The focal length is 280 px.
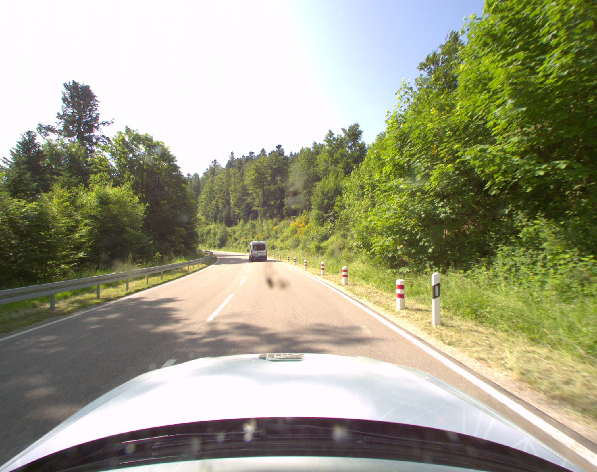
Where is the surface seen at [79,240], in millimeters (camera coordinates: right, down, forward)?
(-14071, 275, 16855)

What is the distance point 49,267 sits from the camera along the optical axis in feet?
44.3

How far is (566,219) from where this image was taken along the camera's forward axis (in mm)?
7099

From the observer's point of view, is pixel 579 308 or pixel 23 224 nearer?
pixel 579 308

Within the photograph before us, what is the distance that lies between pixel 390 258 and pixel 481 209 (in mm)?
4149

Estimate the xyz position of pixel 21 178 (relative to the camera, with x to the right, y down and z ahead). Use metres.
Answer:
(-13.99, -2.84, 13.13)

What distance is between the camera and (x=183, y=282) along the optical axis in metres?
13.2

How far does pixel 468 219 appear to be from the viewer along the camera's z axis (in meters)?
10.2

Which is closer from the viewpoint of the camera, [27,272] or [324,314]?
[324,314]

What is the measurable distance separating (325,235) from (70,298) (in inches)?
1088

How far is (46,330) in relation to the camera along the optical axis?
523 centimetres

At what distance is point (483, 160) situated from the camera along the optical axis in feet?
22.0

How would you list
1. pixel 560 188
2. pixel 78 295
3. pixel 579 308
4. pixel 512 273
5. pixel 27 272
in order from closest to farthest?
pixel 579 308, pixel 512 273, pixel 560 188, pixel 78 295, pixel 27 272

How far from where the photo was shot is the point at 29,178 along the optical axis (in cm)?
1295

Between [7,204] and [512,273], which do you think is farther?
[7,204]

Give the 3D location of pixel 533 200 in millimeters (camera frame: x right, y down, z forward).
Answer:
(6523, -947, 8371)

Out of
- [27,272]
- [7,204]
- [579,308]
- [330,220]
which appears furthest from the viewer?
[330,220]

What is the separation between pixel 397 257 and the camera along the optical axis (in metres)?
12.0

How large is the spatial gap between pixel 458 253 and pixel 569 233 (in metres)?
3.04

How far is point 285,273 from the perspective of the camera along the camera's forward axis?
17431 millimetres

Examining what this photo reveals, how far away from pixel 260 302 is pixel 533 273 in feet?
21.9

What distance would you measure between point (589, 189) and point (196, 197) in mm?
63580

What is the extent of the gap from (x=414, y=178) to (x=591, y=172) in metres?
5.37
